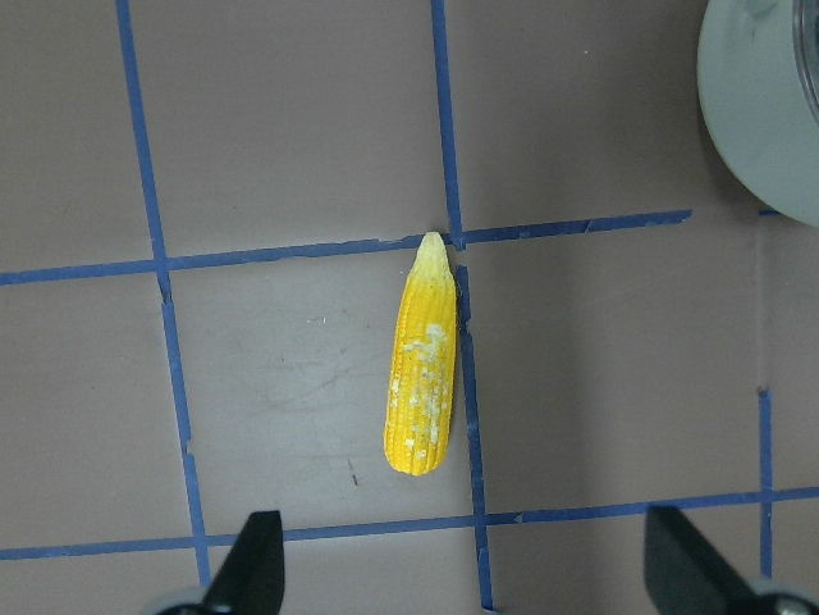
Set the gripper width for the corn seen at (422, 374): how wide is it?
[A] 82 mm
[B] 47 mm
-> [B]
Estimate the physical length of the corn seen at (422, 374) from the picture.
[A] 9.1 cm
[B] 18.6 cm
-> [B]
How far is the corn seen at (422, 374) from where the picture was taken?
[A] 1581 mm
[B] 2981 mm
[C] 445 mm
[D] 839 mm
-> [C]
